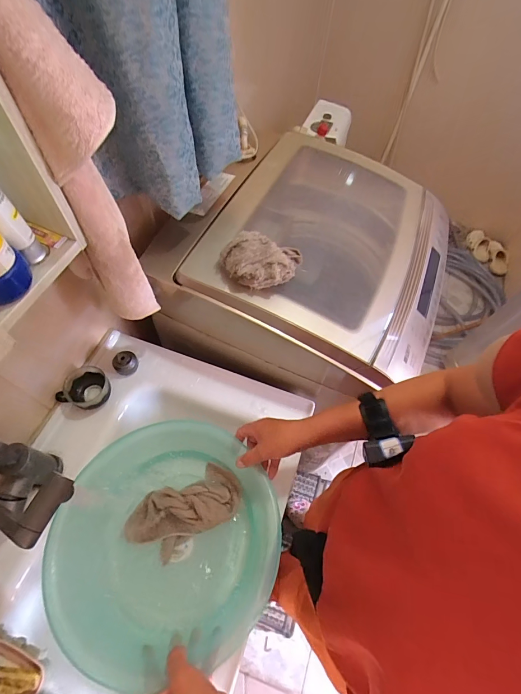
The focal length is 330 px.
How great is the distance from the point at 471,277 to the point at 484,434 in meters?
2.01

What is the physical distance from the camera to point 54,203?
0.38 meters

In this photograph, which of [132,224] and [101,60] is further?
[132,224]

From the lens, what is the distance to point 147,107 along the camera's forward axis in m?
0.43

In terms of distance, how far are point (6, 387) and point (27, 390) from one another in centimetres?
5.2

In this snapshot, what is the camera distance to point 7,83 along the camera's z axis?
0.29 meters

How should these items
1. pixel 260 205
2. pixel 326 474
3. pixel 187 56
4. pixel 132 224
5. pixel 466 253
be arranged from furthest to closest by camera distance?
1. pixel 466 253
2. pixel 326 474
3. pixel 260 205
4. pixel 132 224
5. pixel 187 56

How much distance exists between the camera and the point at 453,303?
180.5cm

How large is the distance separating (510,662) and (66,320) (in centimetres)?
69.6

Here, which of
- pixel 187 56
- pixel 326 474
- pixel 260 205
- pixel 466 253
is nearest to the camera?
pixel 187 56

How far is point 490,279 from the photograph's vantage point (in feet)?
6.25

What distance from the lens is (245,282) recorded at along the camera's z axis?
56.3 centimetres

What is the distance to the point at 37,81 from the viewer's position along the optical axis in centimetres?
28.0

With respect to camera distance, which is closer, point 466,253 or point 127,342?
point 127,342

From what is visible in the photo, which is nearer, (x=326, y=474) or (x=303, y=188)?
(x=303, y=188)

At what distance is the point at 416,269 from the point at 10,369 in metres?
0.80

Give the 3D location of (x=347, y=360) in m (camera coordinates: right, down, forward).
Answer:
(0.148, 0.023, 0.571)

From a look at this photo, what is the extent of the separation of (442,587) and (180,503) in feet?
1.41

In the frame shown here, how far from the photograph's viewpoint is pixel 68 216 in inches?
15.80

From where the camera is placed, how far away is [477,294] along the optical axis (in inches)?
72.93

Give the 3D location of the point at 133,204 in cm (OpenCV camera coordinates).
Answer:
(-25.9, -29.1, 66.6)

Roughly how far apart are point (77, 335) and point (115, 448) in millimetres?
258

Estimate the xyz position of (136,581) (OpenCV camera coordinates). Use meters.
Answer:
(-0.189, 0.358, 0.507)
